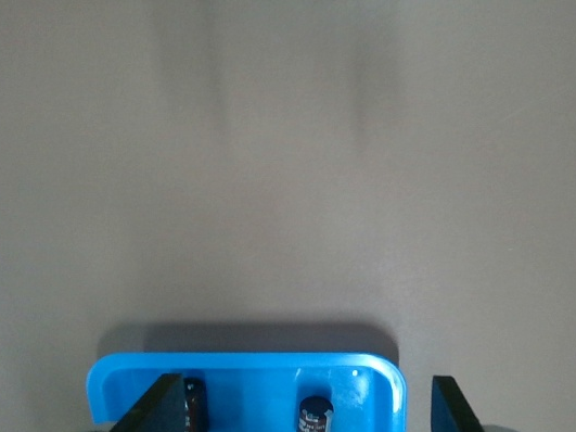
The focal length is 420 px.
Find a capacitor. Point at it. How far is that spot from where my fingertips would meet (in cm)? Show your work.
Where the fingertips would meet: at (307, 398), depth ≈ 16.4 cm
Capacitor: at (315, 408), depth ≈ 35.9 cm
Ahead = object depth − fingertip depth = 35.9 − 16.4 = 19.5 cm
Right of the fingertips ≈ -0.6 cm
Down from the fingertips ≈ 8.3 cm
Distance = √(ahead² + right² + down²) = √(19.5² + (-0.6)² + 8.3²) = 21.2 cm
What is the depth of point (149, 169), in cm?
32.0
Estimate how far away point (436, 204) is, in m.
0.324
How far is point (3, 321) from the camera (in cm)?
36.0
